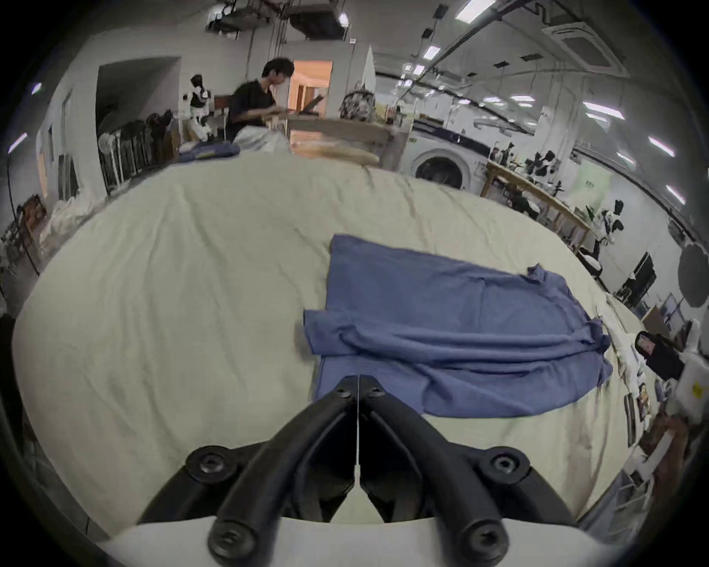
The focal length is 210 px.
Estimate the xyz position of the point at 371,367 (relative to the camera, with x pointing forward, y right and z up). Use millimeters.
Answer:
(198, 17, -82)

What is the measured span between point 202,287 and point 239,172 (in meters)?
0.460

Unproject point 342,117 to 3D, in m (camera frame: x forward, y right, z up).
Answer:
(1.252, -0.095, 1.249)

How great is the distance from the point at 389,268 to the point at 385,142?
4.599 feet

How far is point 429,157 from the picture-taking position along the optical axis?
1172 millimetres

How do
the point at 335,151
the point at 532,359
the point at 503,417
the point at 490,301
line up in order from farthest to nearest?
the point at 335,151 > the point at 490,301 > the point at 532,359 > the point at 503,417

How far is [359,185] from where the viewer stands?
1.798 feet

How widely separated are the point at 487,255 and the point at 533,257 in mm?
241

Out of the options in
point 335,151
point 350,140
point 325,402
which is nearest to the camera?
point 325,402

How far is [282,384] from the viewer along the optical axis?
16.8cm

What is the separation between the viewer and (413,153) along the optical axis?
1.165 metres

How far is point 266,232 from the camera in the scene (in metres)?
0.312

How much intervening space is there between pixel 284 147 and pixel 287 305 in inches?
56.94

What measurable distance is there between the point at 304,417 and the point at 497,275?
409mm

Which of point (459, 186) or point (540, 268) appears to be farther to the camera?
point (459, 186)

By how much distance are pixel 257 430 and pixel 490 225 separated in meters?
0.709

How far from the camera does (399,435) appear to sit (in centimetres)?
6.6

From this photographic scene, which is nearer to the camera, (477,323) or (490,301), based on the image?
(477,323)

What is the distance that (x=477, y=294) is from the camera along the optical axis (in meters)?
0.303

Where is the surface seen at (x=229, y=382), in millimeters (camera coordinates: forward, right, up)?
(155, -113, -90)

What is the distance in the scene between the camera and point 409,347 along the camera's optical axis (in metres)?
0.209

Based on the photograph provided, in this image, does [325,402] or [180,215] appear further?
[180,215]

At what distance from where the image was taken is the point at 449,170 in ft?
4.024
